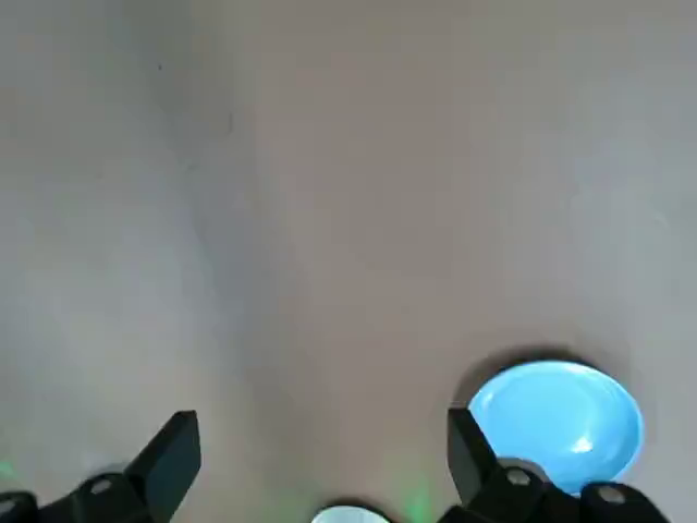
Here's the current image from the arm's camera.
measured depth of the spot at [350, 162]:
459 mm
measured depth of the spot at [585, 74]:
386 mm
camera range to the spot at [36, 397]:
687 mm
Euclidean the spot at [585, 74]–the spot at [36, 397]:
885 mm
